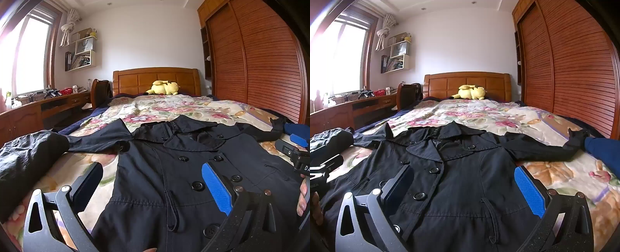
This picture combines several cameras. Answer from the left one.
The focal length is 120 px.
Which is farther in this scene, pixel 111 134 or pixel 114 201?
pixel 111 134

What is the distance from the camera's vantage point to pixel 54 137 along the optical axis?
28.3 cm

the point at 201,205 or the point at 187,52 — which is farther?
the point at 187,52

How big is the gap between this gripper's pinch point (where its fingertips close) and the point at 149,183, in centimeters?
10.1

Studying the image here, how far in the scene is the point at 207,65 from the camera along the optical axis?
1.618 meters

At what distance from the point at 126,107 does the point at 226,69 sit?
1.266m

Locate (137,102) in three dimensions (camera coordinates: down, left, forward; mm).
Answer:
(-318, 167, 1338)

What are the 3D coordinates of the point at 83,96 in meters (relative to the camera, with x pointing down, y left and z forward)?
(-0.498, 1.009, 1.505)

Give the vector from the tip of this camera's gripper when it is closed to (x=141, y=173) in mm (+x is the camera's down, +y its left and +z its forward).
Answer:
(55, 20, 107)

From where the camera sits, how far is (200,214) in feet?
0.437

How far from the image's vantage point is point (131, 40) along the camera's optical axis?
1530mm

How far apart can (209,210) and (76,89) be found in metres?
1.934

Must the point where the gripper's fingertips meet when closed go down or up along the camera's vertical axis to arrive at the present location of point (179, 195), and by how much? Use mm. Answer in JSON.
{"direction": "down", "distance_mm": 77}

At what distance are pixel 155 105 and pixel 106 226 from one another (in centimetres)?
111.5

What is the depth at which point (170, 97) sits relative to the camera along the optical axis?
1.431 m

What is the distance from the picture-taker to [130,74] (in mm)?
1697

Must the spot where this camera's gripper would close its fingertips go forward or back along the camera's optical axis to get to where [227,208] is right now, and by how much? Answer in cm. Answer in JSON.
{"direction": "back", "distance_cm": 7.9}

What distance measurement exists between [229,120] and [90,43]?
6.981ft

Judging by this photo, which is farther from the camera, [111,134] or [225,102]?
[225,102]

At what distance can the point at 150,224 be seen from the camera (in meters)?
0.123

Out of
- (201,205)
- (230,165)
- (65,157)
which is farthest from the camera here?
(65,157)

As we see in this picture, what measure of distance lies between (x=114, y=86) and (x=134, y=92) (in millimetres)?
327

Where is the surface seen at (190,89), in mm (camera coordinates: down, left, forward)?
(-657, -621, 1759)

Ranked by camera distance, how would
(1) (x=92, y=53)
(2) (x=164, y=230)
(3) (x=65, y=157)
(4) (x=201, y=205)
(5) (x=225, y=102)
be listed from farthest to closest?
1. (1) (x=92, y=53)
2. (5) (x=225, y=102)
3. (3) (x=65, y=157)
4. (4) (x=201, y=205)
5. (2) (x=164, y=230)

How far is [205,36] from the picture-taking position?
1364 mm

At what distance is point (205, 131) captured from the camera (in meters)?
0.448

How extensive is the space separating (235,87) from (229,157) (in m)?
1.164
